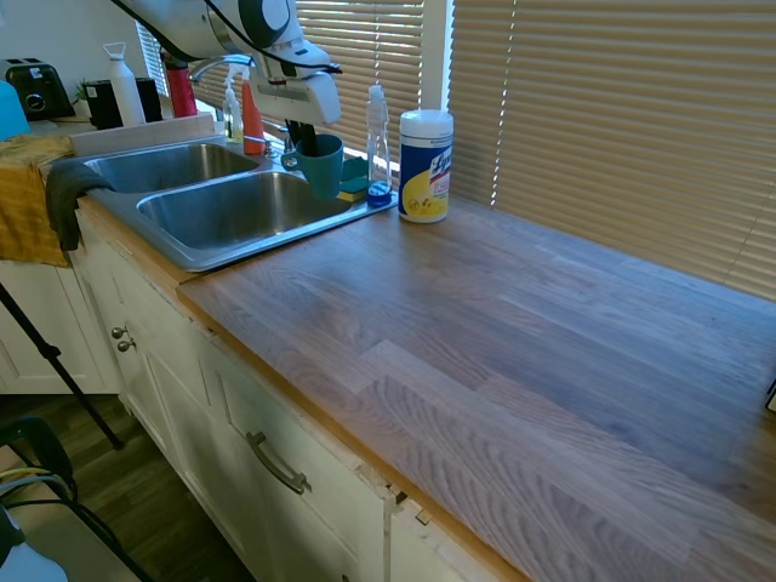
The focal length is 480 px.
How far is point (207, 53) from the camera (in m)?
0.667
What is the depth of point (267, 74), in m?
0.747
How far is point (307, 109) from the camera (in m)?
0.767
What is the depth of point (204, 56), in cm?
67.5
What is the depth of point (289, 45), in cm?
72.1
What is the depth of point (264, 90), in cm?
82.4
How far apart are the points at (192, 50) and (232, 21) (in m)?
0.086
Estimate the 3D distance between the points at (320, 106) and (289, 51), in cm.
9.2
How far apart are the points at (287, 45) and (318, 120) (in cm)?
11.4
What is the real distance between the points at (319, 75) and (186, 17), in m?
0.193
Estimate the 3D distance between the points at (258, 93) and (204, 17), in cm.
22.0
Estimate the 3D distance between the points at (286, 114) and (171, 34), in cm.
21.5
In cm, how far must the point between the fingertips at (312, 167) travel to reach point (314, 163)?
1.5
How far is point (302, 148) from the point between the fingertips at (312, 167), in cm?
4.4
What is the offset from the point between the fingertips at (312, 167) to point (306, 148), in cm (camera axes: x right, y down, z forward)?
-0.4, -2.4, -4.1
